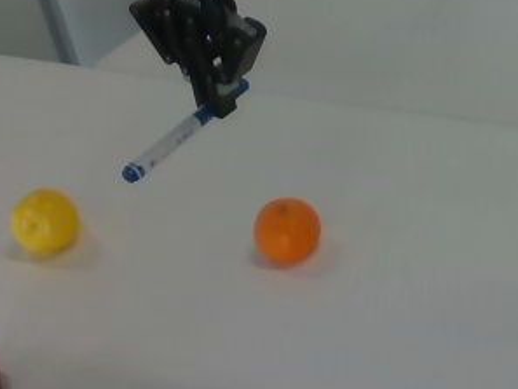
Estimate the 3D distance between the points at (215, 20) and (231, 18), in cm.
1.2
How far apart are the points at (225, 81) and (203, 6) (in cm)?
6.8
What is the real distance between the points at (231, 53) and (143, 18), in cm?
9.7
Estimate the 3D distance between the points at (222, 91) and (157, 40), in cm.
7.0
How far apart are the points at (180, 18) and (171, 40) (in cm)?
2.4
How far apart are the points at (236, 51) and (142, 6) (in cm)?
10.8
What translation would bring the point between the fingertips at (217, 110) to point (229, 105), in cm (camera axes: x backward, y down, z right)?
2.0, -0.3, 1.4
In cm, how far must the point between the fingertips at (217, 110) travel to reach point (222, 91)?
3.6
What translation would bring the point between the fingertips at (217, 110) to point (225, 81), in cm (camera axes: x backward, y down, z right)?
5.1, -2.2, 1.7
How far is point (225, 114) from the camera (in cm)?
90.9
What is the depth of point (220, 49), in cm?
87.7
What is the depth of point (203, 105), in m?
0.919
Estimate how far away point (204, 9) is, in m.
0.840
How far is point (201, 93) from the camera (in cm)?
91.3
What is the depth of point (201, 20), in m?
0.849
